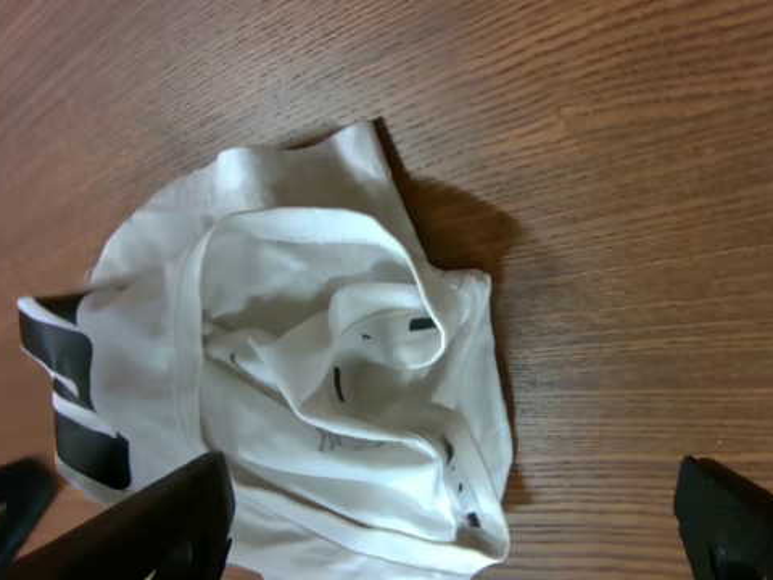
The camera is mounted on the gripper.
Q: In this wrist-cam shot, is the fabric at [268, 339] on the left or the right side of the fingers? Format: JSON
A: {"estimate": "left"}
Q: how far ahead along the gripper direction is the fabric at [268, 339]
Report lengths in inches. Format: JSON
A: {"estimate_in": 3.3}
